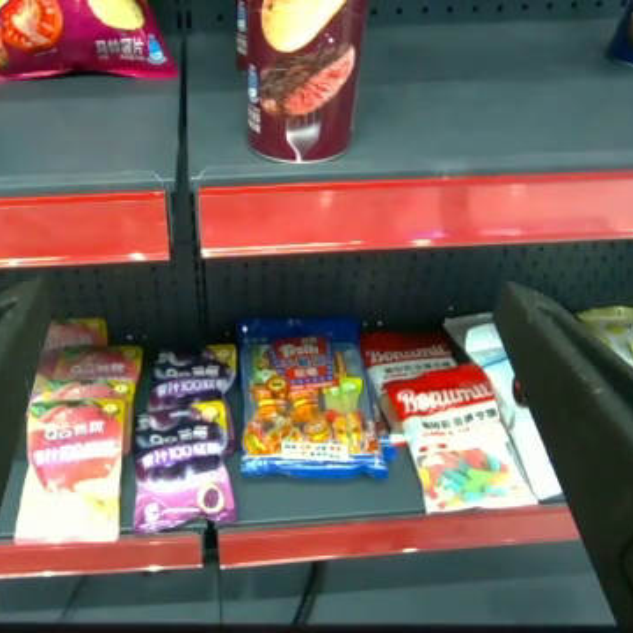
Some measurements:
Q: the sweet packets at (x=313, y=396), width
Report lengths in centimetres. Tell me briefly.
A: Around 15.5 centimetres across.
